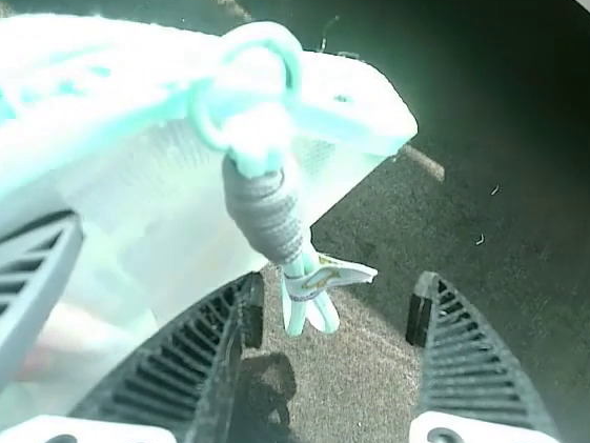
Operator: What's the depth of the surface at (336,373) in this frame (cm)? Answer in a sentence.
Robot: From the viewpoint of this photo, the surface at (336,373) is 30.7 cm away.
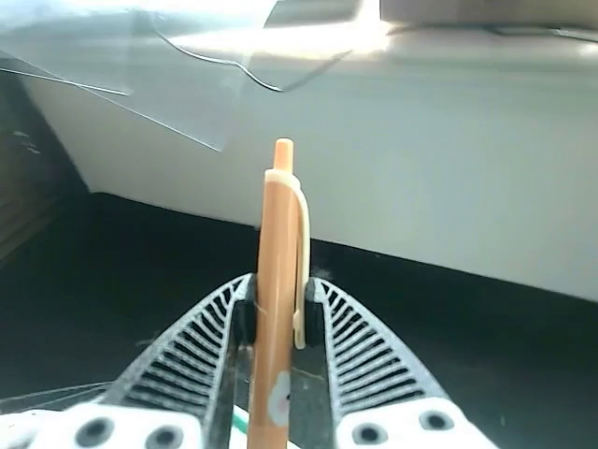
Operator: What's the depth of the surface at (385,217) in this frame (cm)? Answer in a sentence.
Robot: From the viewpoint of this photo, the surface at (385,217) is 52.9 cm away.
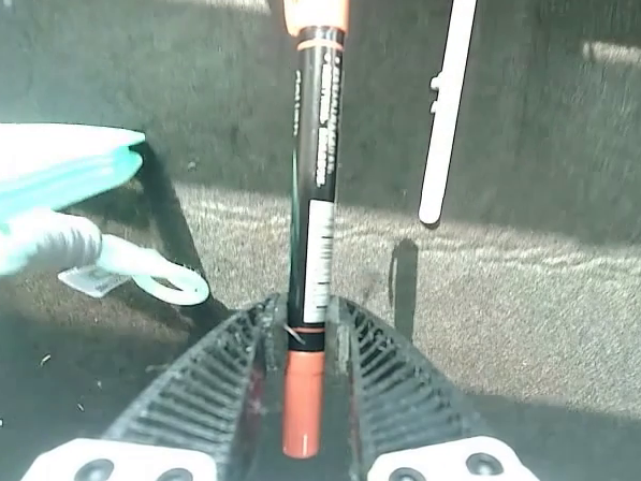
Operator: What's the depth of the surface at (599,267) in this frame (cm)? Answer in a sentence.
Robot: From the viewpoint of this photo, the surface at (599,267) is 27.7 cm away.
